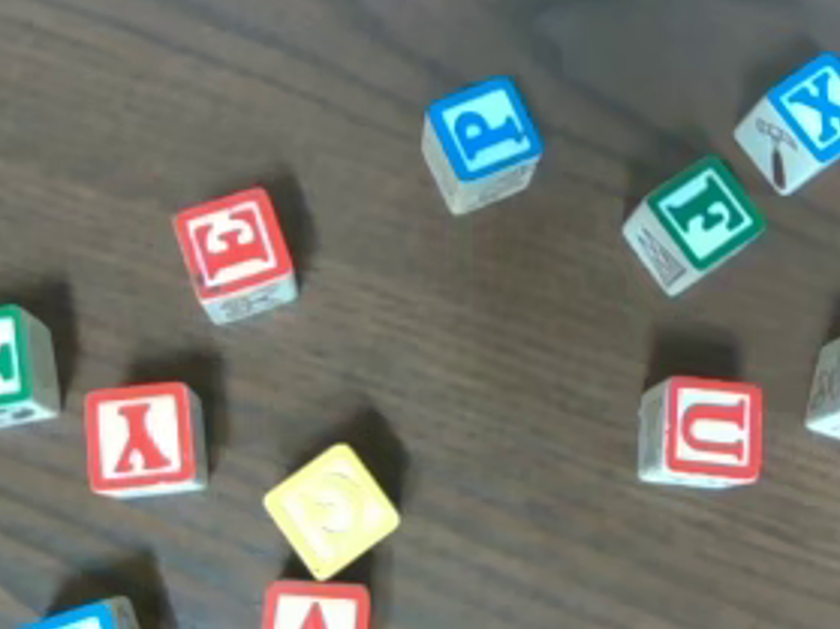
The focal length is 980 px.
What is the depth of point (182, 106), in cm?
33.8
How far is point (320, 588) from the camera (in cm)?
28.3
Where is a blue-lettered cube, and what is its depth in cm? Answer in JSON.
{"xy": [483, 145], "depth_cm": 31.0}
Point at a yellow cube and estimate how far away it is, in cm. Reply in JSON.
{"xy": [329, 507], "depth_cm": 28.7}
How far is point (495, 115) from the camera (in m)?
0.312
